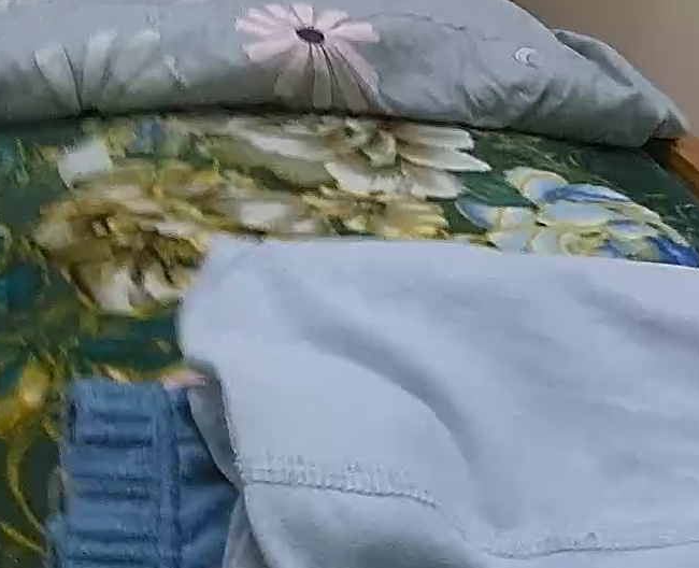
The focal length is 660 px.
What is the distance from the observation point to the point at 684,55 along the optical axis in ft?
6.486

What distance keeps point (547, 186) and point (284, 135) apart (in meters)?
0.226

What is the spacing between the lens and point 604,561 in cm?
12.2

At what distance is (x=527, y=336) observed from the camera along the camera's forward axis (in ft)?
0.551

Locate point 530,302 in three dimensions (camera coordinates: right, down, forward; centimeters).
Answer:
(4.9, 0.4, 17.5)

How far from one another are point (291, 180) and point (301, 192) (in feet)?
0.063

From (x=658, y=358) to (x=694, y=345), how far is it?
0.047ft

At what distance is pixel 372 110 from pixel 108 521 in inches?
21.06

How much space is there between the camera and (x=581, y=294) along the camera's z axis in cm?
17.8

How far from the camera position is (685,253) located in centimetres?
49.4

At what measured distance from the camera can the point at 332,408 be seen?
0.136m

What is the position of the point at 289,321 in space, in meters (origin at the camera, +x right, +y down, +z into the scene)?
(-0.015, 0.009, 0.164)

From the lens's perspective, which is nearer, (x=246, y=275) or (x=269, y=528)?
(x=269, y=528)

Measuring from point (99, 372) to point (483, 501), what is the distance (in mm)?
221

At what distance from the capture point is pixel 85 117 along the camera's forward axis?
1.815 ft

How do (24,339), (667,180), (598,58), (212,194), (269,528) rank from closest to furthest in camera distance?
(269,528) → (24,339) → (212,194) → (667,180) → (598,58)

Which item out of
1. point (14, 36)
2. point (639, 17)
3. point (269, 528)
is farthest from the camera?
point (639, 17)

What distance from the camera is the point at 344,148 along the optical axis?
54.8 centimetres

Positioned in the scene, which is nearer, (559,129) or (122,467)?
(122,467)

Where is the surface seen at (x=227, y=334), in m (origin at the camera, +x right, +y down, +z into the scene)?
(-0.029, 0.012, 0.157)

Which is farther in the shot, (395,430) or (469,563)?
(395,430)

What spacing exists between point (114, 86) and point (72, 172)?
0.118 m

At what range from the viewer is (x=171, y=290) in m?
0.355
